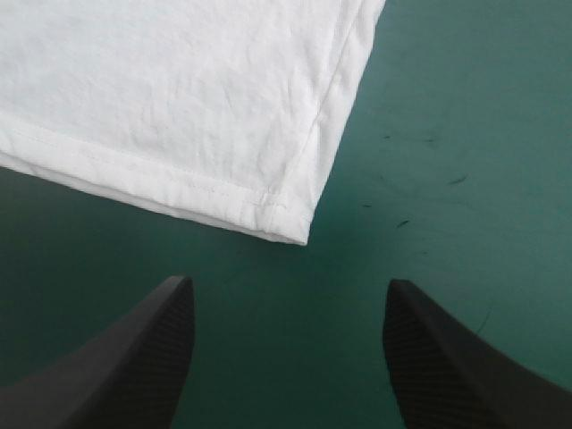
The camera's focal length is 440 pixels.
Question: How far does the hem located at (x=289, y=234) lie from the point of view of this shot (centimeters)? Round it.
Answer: About 20 centimeters

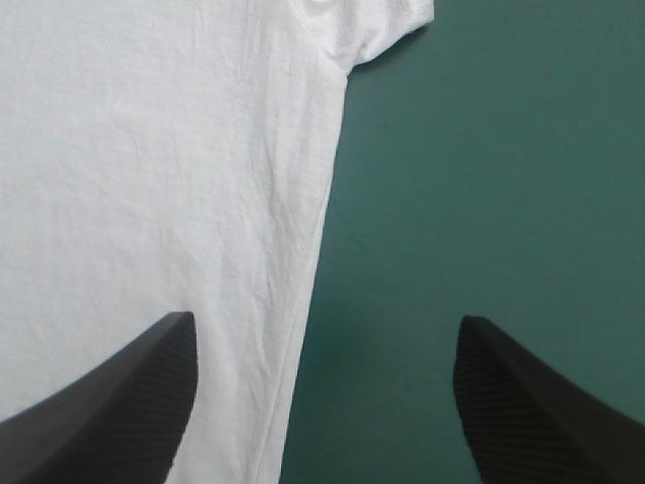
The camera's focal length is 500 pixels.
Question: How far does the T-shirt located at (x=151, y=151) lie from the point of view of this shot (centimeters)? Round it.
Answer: About 26 centimeters

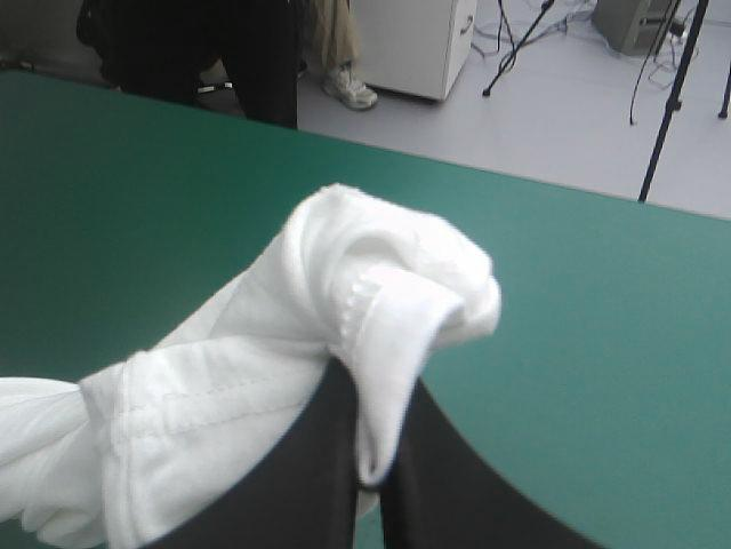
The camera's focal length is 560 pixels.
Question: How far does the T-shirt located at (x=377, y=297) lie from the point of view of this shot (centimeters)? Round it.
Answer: About 11 centimeters

